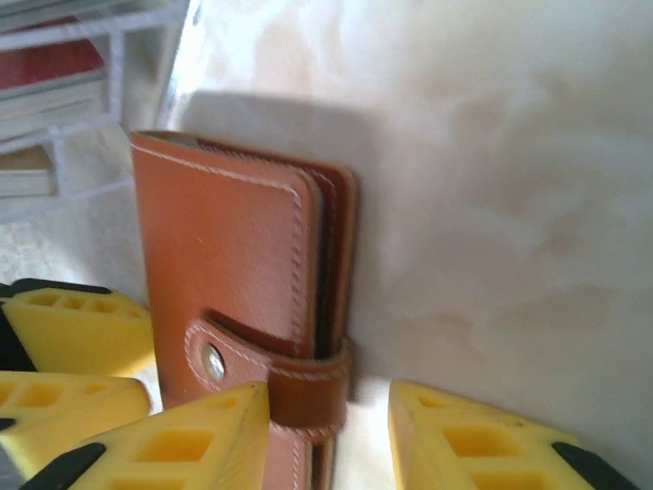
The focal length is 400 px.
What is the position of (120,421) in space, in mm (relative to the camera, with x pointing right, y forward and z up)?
(-68, 131, -57)

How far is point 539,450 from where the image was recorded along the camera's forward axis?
61 mm

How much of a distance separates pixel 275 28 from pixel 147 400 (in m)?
0.124

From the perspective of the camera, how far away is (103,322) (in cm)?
16.4

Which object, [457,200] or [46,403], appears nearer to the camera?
[457,200]

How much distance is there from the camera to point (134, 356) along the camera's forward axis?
16.9 centimetres

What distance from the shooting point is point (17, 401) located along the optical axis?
0.117m

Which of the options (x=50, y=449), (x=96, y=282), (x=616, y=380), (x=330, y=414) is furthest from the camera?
(x=96, y=282)

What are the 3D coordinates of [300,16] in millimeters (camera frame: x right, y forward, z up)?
(-6, 86, 50)

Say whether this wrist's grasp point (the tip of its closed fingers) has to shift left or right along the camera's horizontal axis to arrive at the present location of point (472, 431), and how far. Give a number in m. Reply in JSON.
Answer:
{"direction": "right", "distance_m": 0.025}

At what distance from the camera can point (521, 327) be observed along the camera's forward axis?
0.070 meters

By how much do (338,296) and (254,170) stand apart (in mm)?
33

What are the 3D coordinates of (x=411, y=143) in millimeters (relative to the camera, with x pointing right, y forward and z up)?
(16, 75, 20)

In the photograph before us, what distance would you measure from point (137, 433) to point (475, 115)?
0.256 feet

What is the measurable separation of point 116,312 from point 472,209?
0.510 feet

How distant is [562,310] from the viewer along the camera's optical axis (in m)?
0.065

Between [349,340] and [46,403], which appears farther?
[46,403]

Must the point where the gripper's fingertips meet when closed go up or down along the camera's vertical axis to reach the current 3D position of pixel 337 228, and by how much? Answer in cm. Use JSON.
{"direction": "up", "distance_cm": 4.0}

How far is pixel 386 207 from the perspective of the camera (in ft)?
0.271

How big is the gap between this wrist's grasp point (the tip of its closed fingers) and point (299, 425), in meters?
0.009

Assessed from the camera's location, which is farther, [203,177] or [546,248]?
[203,177]

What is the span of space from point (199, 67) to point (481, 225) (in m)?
0.090

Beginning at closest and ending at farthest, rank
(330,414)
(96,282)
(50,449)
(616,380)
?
(616,380), (330,414), (50,449), (96,282)

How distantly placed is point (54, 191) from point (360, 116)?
103mm

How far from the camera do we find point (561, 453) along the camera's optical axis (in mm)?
60

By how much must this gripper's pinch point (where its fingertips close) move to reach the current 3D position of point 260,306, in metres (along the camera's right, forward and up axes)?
(-0.016, 0.001, 0.022)

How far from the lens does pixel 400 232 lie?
0.082 meters
